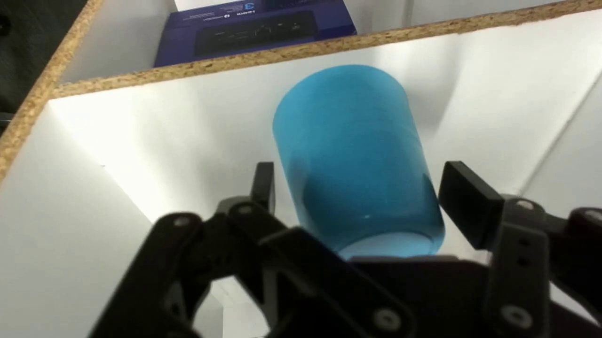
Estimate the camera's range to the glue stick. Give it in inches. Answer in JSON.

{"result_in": null}

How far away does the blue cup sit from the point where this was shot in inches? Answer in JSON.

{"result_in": 6.1}

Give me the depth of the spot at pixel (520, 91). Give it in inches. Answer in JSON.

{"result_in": 7.8}

